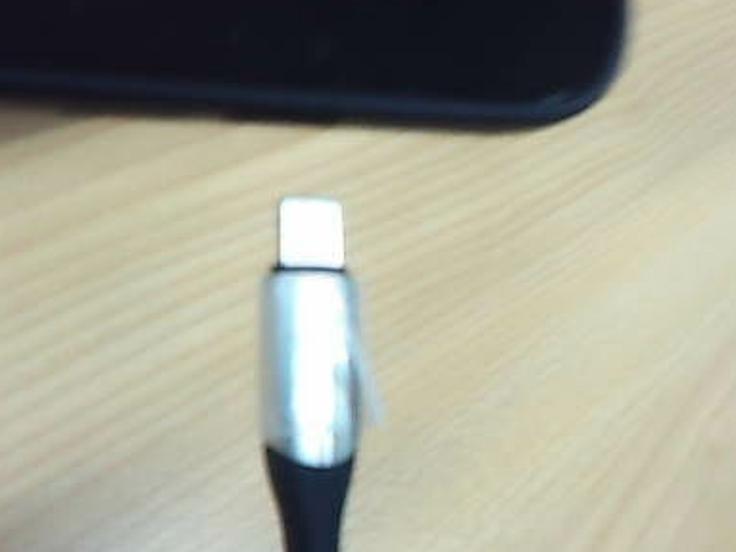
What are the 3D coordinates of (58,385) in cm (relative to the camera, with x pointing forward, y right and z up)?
(15.3, -5.3, -1.9)

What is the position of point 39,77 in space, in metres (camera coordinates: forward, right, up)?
(0.078, -0.029, 0.017)

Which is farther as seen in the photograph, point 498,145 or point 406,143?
point 498,145

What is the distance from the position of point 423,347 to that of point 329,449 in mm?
124

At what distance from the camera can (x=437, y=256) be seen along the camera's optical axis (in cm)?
21.8

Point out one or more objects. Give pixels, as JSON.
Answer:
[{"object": "charging cable", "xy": [308, 547]}]

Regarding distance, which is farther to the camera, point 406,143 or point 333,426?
point 406,143

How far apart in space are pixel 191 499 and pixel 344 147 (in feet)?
0.302

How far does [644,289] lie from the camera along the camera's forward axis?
0.879 ft

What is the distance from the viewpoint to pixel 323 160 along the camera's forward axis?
206mm

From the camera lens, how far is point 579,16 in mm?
93

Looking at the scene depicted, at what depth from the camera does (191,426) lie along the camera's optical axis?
165mm

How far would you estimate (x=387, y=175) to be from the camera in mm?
217

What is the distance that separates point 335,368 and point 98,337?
88 mm

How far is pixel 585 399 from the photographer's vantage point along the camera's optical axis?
0.767 ft

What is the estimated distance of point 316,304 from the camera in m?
0.085

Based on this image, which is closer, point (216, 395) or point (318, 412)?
point (318, 412)
